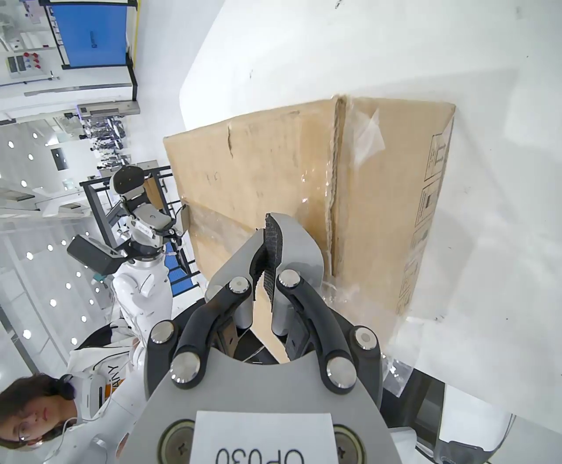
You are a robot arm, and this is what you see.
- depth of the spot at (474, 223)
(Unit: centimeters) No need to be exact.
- Approximately 17 cm.
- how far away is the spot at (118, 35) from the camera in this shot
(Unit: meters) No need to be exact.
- I'd estimate 2.73 m.
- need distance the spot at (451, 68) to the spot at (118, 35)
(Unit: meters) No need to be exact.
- Looks like 4.24 m.
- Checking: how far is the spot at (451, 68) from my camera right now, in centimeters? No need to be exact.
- That's 15 cm.
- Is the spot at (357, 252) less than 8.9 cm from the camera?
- No
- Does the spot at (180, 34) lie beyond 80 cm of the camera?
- Yes
